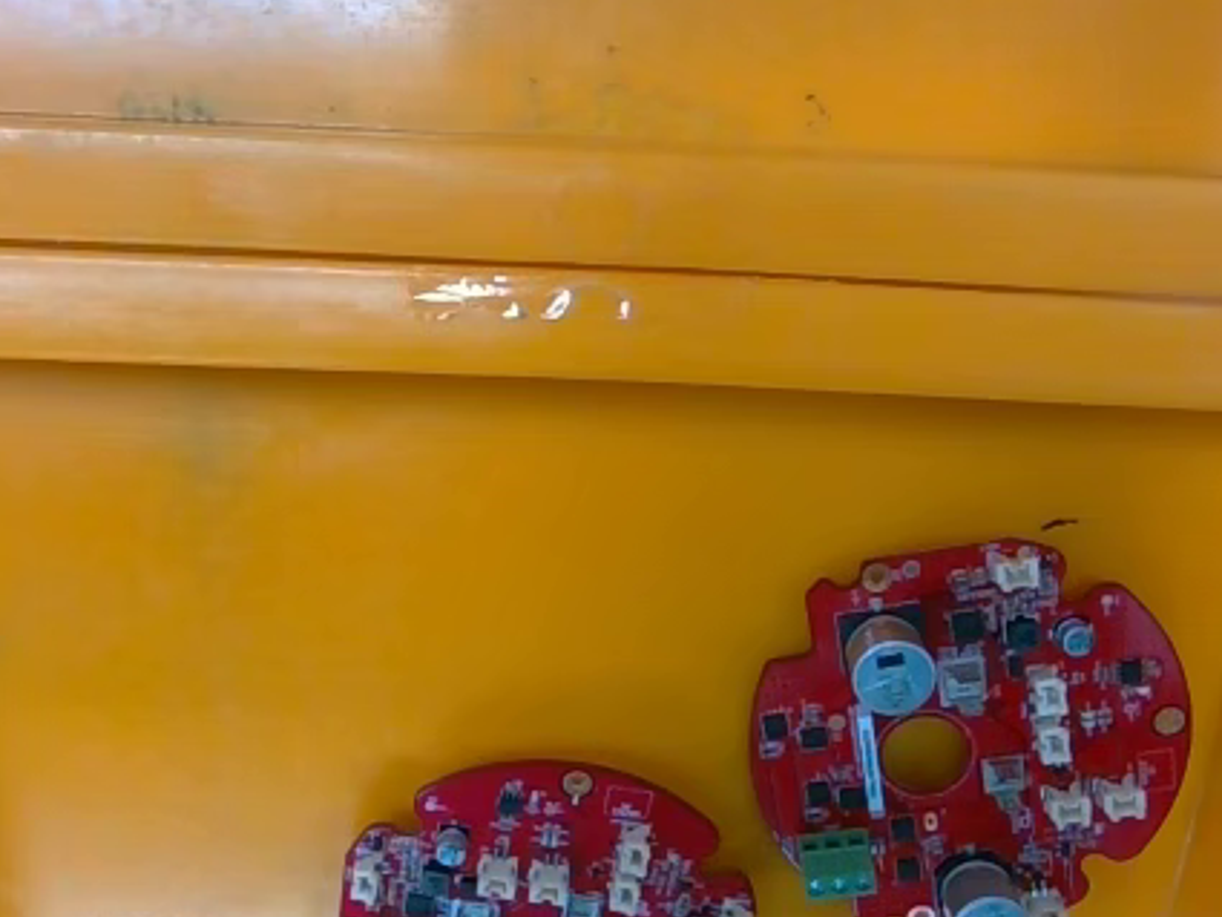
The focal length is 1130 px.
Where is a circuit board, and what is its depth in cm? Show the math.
Location: (1065, 734)
Endpoints: (807, 653), (1146, 842)
Apparent size = √((1146 − 807)² + (842 − 653)²) = 388 px
Actual size ≈ 8.4 cm
Depth = focal length × actual size ÷ apparent size = 1130 × 8.4 ÷ 388 = 24.5 cm
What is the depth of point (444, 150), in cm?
15.0
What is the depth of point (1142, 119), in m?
0.211
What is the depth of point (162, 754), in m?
0.250
